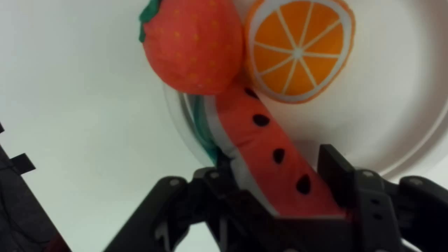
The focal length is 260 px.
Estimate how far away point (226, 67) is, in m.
0.120
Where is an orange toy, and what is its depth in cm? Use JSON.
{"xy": [297, 53], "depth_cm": 12.4}
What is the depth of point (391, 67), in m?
0.148
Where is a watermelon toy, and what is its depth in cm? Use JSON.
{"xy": [242, 129], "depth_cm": 14.1}
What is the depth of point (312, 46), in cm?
12.3
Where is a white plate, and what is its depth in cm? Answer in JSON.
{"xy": [392, 87], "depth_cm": 15.1}
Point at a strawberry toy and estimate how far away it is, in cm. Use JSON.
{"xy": [194, 47], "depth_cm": 11.1}
